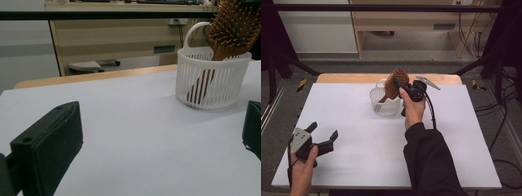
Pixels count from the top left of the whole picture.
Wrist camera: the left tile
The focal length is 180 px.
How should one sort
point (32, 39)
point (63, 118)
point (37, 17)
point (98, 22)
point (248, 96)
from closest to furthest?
point (63, 118)
point (248, 96)
point (37, 17)
point (32, 39)
point (98, 22)

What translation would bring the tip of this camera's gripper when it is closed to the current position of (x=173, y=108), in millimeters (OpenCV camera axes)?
(62, 11, 213)

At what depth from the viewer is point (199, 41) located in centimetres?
164.0

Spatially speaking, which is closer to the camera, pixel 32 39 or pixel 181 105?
pixel 181 105

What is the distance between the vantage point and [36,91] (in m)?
0.386

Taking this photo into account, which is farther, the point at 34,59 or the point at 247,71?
the point at 34,59

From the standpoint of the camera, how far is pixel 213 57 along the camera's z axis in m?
0.321

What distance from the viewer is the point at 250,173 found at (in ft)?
0.659

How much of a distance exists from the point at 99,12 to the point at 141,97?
2.752 feet

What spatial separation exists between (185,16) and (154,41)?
0.385 metres

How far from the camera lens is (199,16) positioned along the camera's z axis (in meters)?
1.229

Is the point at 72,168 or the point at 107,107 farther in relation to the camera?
the point at 107,107

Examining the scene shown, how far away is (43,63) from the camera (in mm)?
1318

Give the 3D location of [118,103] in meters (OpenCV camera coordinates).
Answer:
(-0.022, 0.010, 0.343)

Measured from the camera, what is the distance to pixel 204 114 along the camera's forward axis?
0.307 m

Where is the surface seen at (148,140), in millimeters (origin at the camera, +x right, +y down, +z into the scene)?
(27, 61, 255)

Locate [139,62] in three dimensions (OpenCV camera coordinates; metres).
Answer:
(0.108, -0.434, 2.166)

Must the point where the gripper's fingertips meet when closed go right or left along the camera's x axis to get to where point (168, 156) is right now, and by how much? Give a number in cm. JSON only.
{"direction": "right", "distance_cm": 3.2}

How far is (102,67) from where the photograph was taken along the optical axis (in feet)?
6.953

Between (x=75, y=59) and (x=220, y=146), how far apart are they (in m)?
1.352

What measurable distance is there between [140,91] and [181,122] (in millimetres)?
129

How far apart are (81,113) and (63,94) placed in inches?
3.43

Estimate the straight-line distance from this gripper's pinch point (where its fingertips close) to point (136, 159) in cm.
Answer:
13.3

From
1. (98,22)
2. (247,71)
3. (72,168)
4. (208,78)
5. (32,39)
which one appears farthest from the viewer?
(98,22)

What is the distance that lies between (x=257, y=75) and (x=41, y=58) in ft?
4.278

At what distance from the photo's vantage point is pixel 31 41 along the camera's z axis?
1228mm

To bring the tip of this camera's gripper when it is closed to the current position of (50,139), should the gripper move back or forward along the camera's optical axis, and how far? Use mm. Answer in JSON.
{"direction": "back", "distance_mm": 44}
